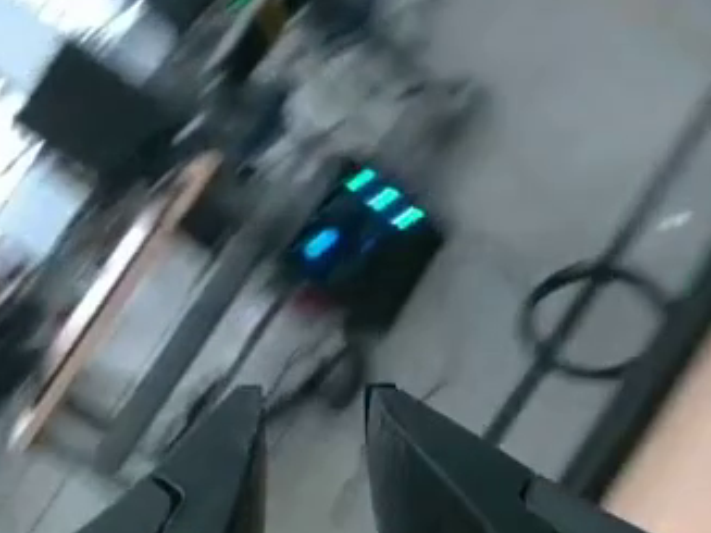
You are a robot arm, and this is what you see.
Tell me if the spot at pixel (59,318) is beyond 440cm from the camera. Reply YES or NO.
NO
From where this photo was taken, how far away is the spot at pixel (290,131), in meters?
2.665m
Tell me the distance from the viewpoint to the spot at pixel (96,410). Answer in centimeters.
259.0cm
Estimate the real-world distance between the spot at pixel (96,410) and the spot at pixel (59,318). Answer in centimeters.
40.2cm
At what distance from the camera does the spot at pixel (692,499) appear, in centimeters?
38.2cm
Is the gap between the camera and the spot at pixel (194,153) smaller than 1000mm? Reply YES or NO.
NO
